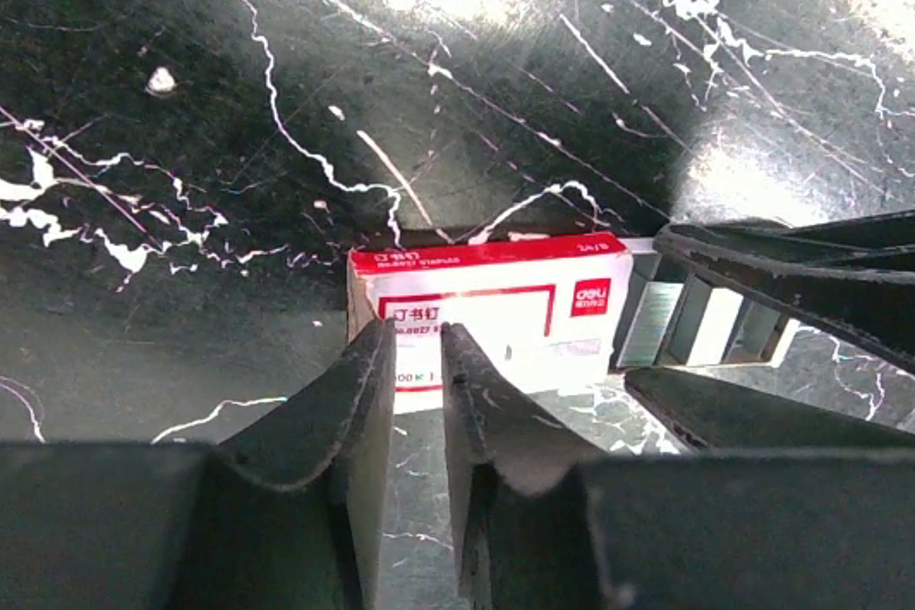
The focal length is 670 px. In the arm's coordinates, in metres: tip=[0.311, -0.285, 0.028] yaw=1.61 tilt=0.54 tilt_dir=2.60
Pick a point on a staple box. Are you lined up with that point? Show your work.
Staple box: at (500, 287)
Where the gripper would land: (410, 327)
Error right in the image ≈ 0.020 m
Error up in the image ≈ 0.008 m
Image right, in the arm's axes = (cos(yaw), sin(yaw)) = (cos(1.61), sin(1.61)) = (-0.039, 0.999)
Image up, in the arm's axes = (-sin(yaw), cos(yaw)) = (-0.999, -0.039)
Move = error right * image right + error up * image up = 0.020 * (-0.039, 0.999) + 0.008 * (-0.999, -0.039) = (-0.009, 0.020) m
Target = tip + move = (0.311, -0.285) + (-0.009, 0.020) = (0.302, -0.265) m
Length of the move = sqrt((-0.009)^2 + 0.020^2) = 0.022 m
Lined up (within 0.02 m)? 0.022 >= 0.02, so no
